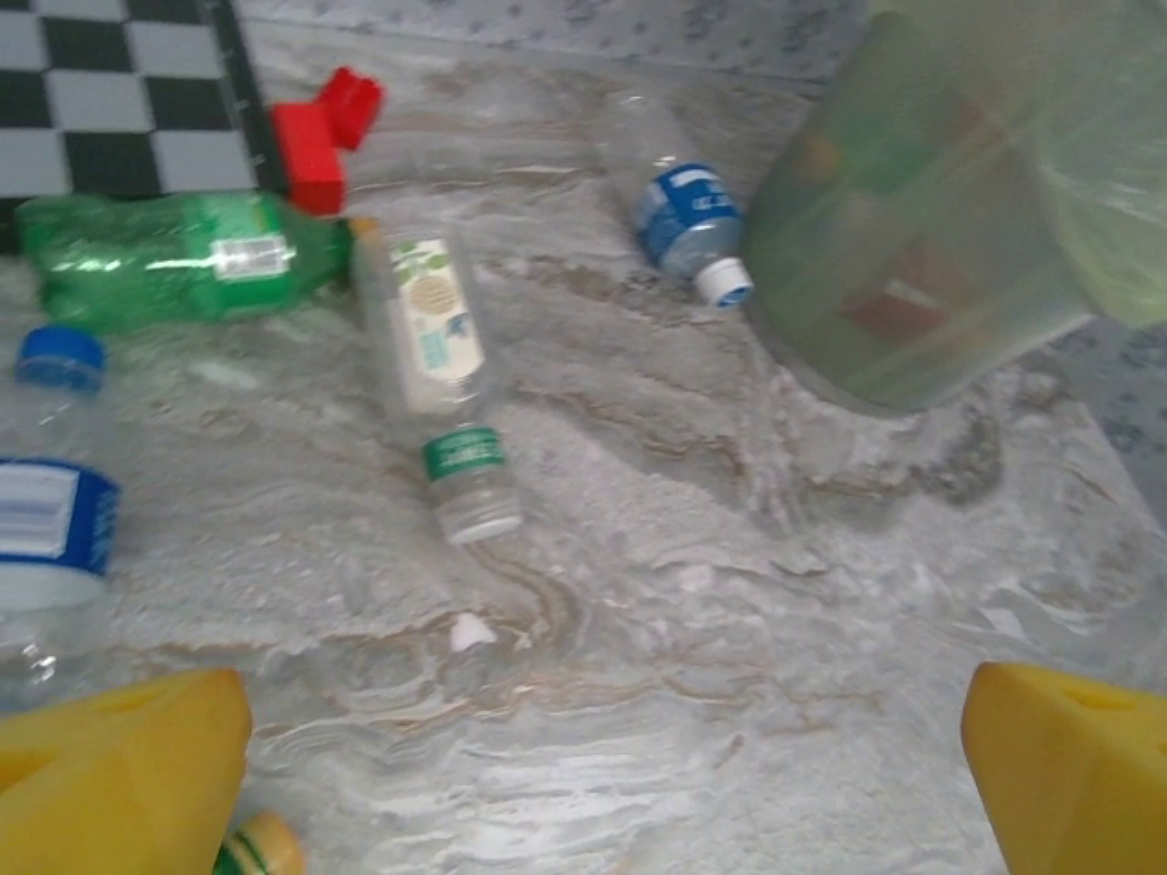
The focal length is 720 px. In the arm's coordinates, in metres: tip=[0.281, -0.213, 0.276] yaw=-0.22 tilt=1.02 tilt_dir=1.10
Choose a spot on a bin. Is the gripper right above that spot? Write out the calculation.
Bin: pixel (912, 237)
Where the gripper would land: (374, 806)
Gap right in the picture ≈ 0.228 m
Gap up in the picture ≈ 0.276 m
Picture right, in the arm's axes = (cos(yaw), sin(yaw)) = (cos(-0.22), sin(-0.22)) = (0.976, -0.218)
Picture up, in the arm's axes = (-sin(yaw), cos(yaw)) = (0.218, 0.976)
Move = gap right × picture right + gap up × picture up = 0.228 × (0.976, -0.218) + 0.276 × (0.218, 0.976) = (0.283, 0.220) m
Goal = tip + move = (0.281, -0.213) + (0.283, 0.220) = (0.564, 0.007) m
Length of the move = √(0.283² + 0.220²) = 0.358 m
Lined up (within 0.02 m)? 0.358 ≥ 0.02, so no
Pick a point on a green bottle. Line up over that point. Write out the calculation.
Green bottle: pixel (165, 259)
Where the gripper would land: (374, 806)
Gap right in the picture ≈ -0.133 m
Gap up in the picture ≈ 0.212 m
Picture right, in the arm's axes = (cos(yaw), sin(yaw)) = (cos(-0.22), sin(-0.22)) = (0.976, -0.218)
Picture up, in the arm's axes = (-sin(yaw), cos(yaw)) = (0.218, 0.976)
Move = gap right × picture right + gap up × picture up = -0.133 × (0.976, -0.218) + 0.212 × (0.218, 0.976) = (-0.084, 0.236) m
Goal = tip + move = (0.281, -0.213) + (-0.084, 0.236) = (0.197, 0.023) m
Length of the move = √((-0.084)² + 0.236²) = 0.251 m
Lined up before the move (within 0.02 m)? 0.251 ≥ 0.02, so no
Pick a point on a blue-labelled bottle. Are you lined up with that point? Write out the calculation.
Blue-labelled bottle: pixel (684, 210)
Where the gripper would land: (374, 806)
Gap right in the picture ≈ 0.133 m
Gap up in the picture ≈ 0.342 m
Picture right, in the arm's axes = (cos(yaw), sin(yaw)) = (cos(-0.22), sin(-0.22)) = (0.976, -0.218)
Picture up, in the arm's axes = (-sin(yaw), cos(yaw)) = (0.218, 0.976)
Move = gap right × picture right + gap up × picture up = 0.133 × (0.976, -0.218) + 0.342 × (0.218, 0.976) = (0.204, 0.305) m
Goal = tip + move = (0.281, -0.213) + (0.204, 0.305) = (0.485, 0.092) m
Length of the move = √(0.204² + 0.305²) = 0.367 m
Lined up (within 0.02 m)? 0.367 ≥ 0.02, so no
